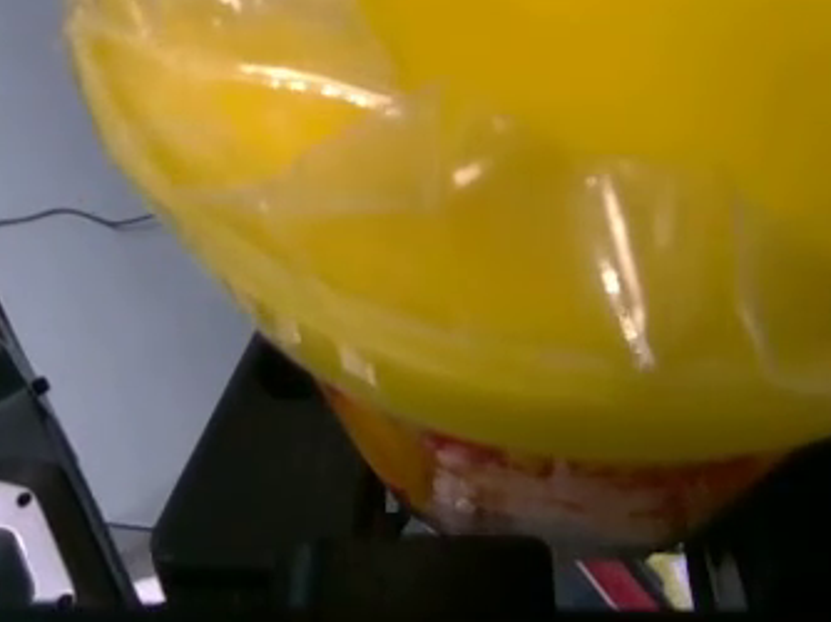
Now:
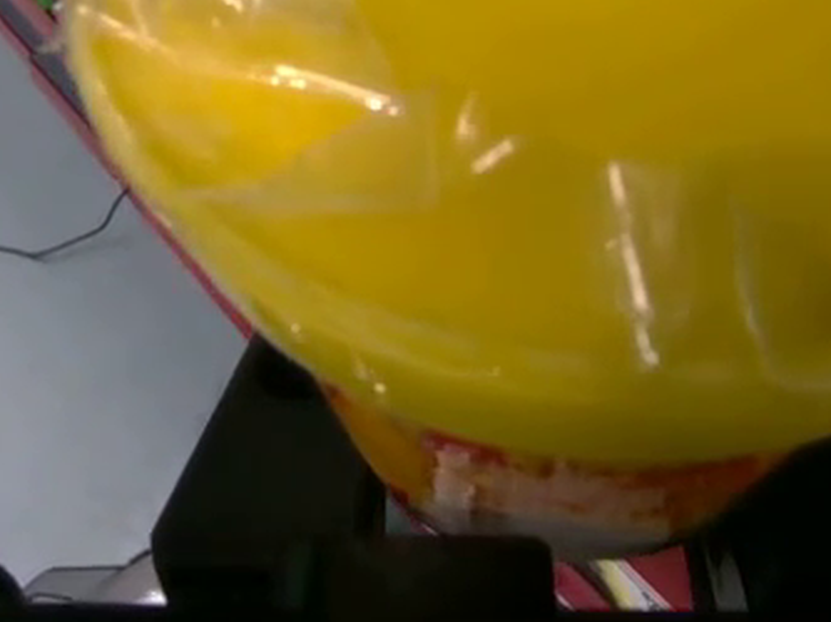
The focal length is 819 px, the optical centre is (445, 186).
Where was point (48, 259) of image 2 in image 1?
[124, 229]
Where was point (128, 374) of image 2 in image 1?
[189, 349]
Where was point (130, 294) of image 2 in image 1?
[200, 273]
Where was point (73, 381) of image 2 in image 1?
[136, 349]
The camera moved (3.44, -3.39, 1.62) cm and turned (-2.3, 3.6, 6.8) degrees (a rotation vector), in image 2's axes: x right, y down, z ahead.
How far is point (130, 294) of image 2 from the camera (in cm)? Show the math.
Match in image 1: (200, 273)
Lens distortion: small
Without the rotation = (200, 273) rotated by (2.3, -3.6, -6.8) degrees = (154, 273)
Disparity in x = 154 - 130 = 24 px
Pixels from centre = 154 - 445 = -291 px
Depth = (focal length * move right - pixels from centre * move ahead) / disparity = (819 * 3.44 - (-291) * 1.62) / 24 = (2817.36 - (-471.42)) / 24 = 3288.78 / 24 = 137.0 cm
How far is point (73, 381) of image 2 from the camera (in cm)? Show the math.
Match in image 1: (136, 349)
Lens distortion: small
Without the rotation = (136, 349) rotated by (2.3, -3.6, -6.8) degrees = (99, 358)
Disparity in x = 99 - 73 = 26 px
Pixels from centre = 99 - 445 = -346 px
Depth = (focal length * move right - pixels from centre * move ahead) / disparity = (819 * 3.44 - (-346) * 1.62) / 26 = (2817.36 - (-560.52)) / 26 = 3377.88 / 26 = 129.9 cm
